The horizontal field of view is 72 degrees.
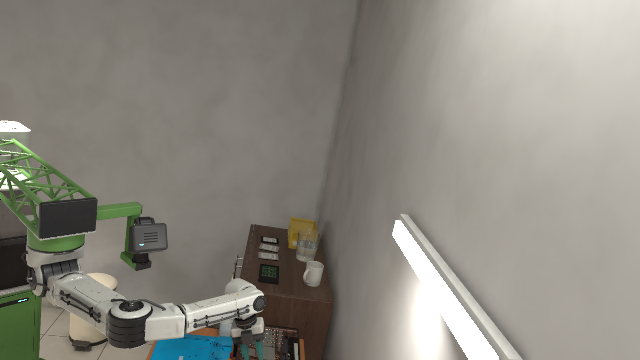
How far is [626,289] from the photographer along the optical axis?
1.526 feet

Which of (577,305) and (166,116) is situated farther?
(166,116)

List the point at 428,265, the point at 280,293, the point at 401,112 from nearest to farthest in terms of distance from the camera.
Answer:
the point at 428,265
the point at 401,112
the point at 280,293

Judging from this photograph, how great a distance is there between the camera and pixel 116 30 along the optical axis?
2566mm

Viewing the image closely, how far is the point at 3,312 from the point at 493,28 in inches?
68.55

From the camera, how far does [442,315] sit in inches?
31.56

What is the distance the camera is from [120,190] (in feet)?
9.21

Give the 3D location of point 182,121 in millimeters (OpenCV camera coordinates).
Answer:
(-843, -359, 2727)

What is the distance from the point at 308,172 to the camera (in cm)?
287.1

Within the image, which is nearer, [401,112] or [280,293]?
[401,112]

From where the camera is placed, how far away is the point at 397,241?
1124 mm

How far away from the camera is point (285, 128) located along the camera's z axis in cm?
278.6

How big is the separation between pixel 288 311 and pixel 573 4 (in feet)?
5.30

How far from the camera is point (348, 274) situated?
70.25 inches

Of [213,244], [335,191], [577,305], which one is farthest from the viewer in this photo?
[213,244]

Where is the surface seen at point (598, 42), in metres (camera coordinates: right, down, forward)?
(0.356, -0.176, 0.568)

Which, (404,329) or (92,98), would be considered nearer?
(404,329)

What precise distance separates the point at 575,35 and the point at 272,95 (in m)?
2.23

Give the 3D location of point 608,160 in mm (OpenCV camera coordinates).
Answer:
(337, -23, 519)

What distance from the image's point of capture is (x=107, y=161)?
2756 mm

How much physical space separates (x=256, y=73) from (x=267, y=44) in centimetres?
18.2

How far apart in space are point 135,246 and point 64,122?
6.031 ft

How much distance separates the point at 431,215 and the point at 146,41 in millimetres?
2204
